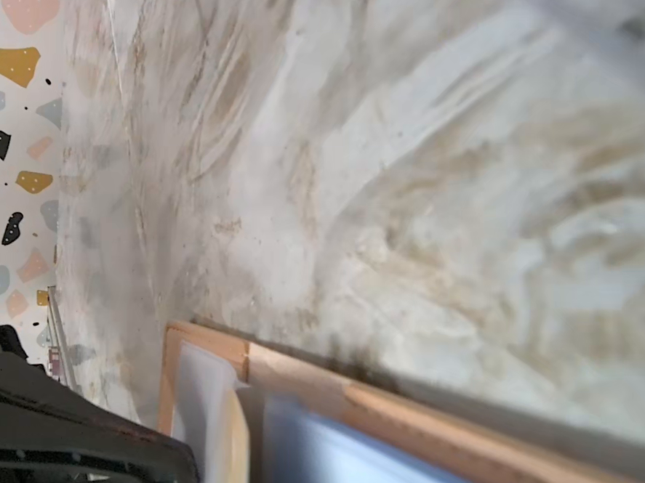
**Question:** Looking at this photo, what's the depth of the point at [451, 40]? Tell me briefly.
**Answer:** Roughly 80 mm.

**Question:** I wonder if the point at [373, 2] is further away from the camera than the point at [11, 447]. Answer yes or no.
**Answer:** no

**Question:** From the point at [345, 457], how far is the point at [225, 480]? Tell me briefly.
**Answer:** 46 mm

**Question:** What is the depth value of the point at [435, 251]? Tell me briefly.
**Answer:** Looks like 79 mm.

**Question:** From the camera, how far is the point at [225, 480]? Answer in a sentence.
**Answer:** The point at [225, 480] sits about 117 mm away.

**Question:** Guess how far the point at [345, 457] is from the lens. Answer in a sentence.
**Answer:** It's roughly 87 mm from the lens.

